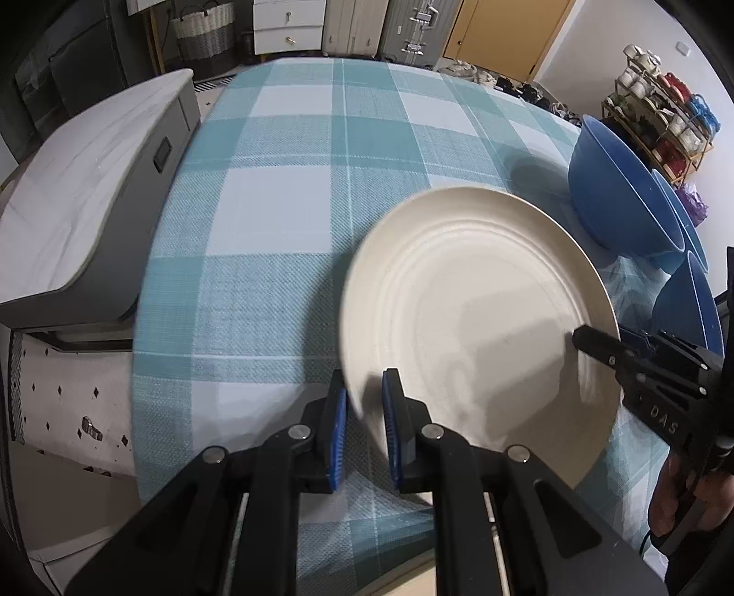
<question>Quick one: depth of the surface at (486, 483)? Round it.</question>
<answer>6 centimeters</answer>
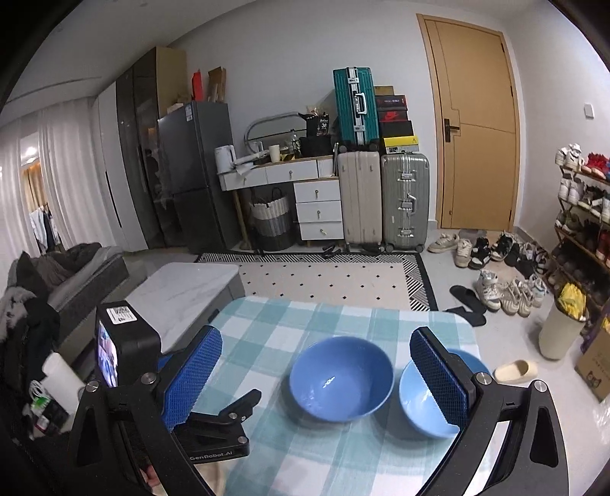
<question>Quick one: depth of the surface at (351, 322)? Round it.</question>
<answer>56 centimeters</answer>
